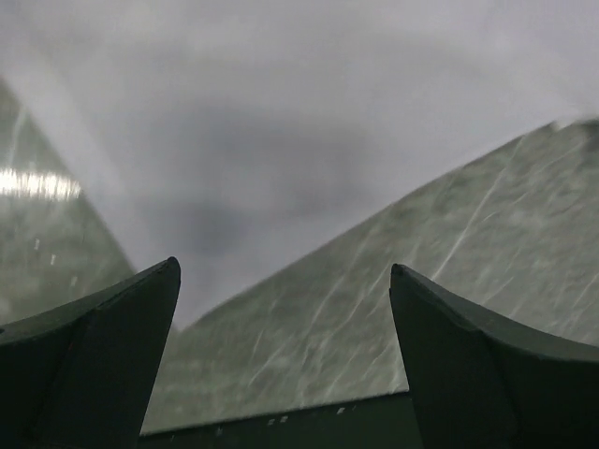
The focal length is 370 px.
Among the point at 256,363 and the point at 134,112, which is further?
the point at 256,363

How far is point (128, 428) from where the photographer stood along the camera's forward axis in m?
0.108

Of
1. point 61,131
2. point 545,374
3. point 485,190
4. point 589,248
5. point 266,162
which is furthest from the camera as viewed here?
point 589,248

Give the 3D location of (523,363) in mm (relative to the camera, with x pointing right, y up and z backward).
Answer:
(38, -23, -60)

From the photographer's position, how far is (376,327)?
0.963 feet

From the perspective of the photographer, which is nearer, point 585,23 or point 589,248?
point 585,23

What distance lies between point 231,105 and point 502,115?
0.198 metres

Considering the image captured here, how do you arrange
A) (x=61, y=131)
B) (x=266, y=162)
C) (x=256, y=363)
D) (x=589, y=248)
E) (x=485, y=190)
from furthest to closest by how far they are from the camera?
(x=589, y=248) > (x=485, y=190) > (x=256, y=363) > (x=266, y=162) > (x=61, y=131)

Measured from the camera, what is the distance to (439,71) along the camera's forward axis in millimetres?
233

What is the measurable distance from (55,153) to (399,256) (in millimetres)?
225

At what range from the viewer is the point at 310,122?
21.3cm

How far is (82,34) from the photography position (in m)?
0.160

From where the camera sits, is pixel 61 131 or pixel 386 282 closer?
pixel 61 131

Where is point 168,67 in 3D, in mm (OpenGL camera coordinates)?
(-63, 77, -177)

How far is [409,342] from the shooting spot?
123mm

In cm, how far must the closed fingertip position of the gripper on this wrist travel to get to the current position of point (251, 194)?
7.8

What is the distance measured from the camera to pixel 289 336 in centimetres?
26.3

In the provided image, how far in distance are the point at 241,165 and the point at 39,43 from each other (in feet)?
0.341

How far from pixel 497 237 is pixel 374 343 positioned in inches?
5.44

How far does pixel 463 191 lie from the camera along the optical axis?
0.277m

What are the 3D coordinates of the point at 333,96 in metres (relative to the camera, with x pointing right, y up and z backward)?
(0.021, 0.076, -0.212)

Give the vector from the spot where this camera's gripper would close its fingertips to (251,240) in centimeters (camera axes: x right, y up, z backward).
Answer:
(-2.3, 0.9, -7.6)

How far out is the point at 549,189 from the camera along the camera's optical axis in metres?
0.314

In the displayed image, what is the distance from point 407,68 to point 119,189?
18.1cm

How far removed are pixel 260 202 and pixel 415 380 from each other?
13.4cm

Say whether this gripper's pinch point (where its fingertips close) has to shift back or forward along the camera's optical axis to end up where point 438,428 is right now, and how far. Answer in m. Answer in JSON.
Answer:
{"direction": "back", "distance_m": 0.052}

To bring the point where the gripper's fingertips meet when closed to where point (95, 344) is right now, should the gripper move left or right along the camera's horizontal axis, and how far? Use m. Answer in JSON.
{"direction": "left", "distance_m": 0.044}
